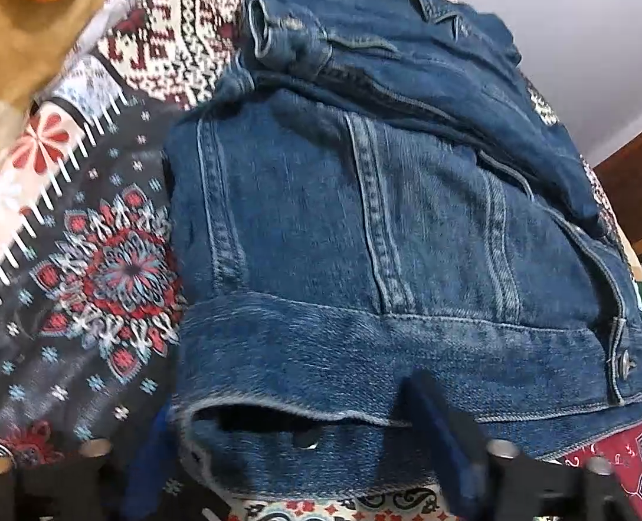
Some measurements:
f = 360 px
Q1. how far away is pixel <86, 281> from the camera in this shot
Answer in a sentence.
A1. Pixel <86, 281> is at a depth of 5.5 in.

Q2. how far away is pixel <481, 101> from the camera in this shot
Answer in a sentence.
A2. Pixel <481, 101> is at a depth of 10.4 in.

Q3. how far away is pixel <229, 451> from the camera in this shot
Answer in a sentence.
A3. Pixel <229, 451> is at a depth of 3.9 in.

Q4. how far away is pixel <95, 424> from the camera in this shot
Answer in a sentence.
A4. Pixel <95, 424> is at a depth of 4.6 in.

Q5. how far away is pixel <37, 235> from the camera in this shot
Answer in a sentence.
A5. Pixel <37, 235> is at a depth of 5.3 in.

